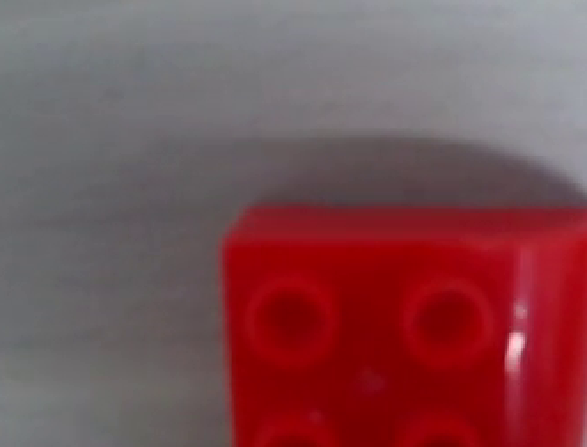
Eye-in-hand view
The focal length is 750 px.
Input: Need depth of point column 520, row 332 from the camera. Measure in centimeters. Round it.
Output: The estimated depth of point column 520, row 332 from the camera is 8 cm.
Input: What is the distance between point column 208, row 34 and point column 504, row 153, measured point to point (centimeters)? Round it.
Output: In the real scene, point column 208, row 34 and point column 504, row 153 are separated by 4 cm, point to point.
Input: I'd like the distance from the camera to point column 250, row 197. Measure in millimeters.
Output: Point column 250, row 197 appears at a camera distance of 96 mm.
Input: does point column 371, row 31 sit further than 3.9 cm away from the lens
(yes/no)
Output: Yes.
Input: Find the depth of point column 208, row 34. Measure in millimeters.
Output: Looking through the camera, point column 208, row 34 is about 92 mm away.
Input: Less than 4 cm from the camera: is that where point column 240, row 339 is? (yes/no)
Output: No.
